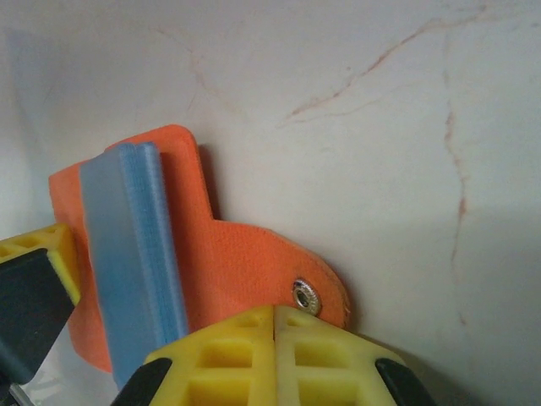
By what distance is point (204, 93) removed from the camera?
0.103 m

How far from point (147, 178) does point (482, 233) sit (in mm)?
87

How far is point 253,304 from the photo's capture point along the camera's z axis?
97 mm

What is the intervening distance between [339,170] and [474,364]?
0.159 feet

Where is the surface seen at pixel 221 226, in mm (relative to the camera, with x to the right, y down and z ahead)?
(-14, 7, 99)

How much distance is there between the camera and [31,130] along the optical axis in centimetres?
20.5

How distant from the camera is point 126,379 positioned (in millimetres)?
128

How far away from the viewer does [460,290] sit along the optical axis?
0.215ft

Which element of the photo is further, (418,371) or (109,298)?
(109,298)

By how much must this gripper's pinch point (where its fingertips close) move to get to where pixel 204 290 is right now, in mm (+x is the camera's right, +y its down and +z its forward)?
(-22, -5, 13)

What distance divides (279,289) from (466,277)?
0.045 m

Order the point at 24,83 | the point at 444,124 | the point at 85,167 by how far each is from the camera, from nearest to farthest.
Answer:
1. the point at 444,124
2. the point at 85,167
3. the point at 24,83

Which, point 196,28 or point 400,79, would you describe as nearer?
point 400,79

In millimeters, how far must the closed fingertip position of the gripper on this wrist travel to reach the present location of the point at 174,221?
45

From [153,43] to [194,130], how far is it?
0.122ft

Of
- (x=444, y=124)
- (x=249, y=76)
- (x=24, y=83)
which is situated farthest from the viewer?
(x=24, y=83)

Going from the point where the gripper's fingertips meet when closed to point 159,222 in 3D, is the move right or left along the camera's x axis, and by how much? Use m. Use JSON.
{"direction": "left", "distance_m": 0.035}

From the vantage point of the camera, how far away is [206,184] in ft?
0.358

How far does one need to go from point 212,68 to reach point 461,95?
0.225ft

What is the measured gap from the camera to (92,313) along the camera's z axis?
6.41 inches

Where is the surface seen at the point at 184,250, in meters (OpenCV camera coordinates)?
(-0.028, 0.016, 0.109)

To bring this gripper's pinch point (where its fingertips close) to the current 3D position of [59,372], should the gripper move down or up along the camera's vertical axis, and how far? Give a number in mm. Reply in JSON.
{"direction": "down", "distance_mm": 92}

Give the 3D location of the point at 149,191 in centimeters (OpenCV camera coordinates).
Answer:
(-3.6, -0.3, 10.1)

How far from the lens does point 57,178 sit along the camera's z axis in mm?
175

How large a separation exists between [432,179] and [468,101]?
0.016m

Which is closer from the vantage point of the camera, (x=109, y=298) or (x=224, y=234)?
(x=224, y=234)

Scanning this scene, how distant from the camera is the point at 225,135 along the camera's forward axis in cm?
10.0
